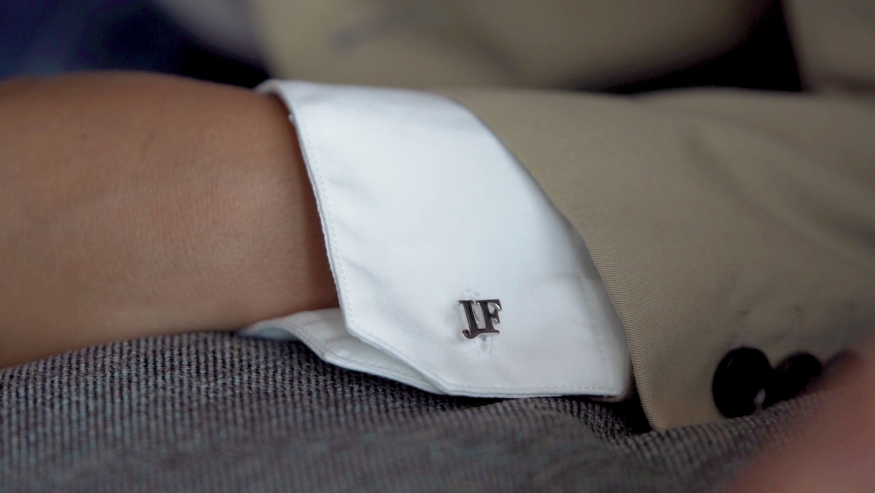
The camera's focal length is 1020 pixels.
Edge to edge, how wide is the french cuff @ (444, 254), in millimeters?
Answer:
55 millimeters or so.
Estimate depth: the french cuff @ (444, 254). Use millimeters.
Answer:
Close to 205 millimeters.
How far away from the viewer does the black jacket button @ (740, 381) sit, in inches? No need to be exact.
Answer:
About 8 inches from the camera.
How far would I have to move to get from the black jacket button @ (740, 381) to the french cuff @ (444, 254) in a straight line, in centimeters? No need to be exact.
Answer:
7 centimeters or so.
